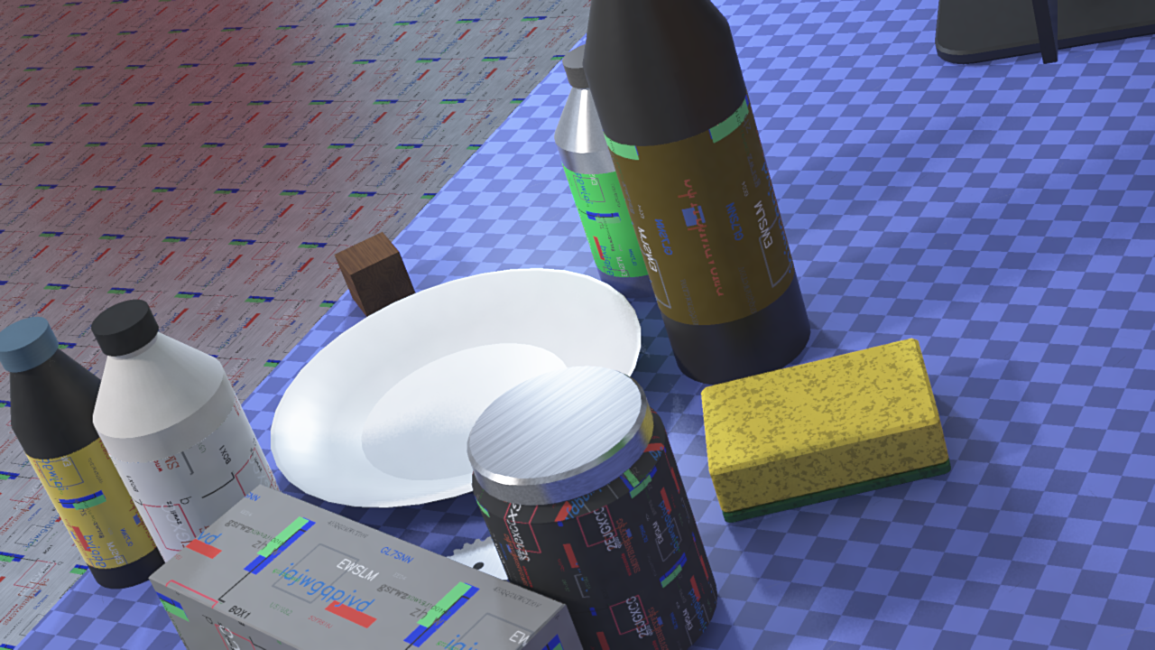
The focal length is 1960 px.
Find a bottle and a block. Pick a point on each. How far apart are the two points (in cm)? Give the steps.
Bottle: pixel (172, 428), depth ≈ 96.0 cm
Block: pixel (374, 273), depth ≈ 120.4 cm
Difference in the image plane ≈ 11.0 cm
Depth difference = 120.4 - 96.0 = 24.4 cm
Total distance = sqrt(difference in the image plane^2 + depth difference^2) = sqrt(11.0^2 + 24.4^2) = 26.8 cm
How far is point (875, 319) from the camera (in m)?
1.06
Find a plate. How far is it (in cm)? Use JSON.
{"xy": [438, 380], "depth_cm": 112.7}
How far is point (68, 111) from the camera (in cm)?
400.0
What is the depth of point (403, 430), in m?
1.09
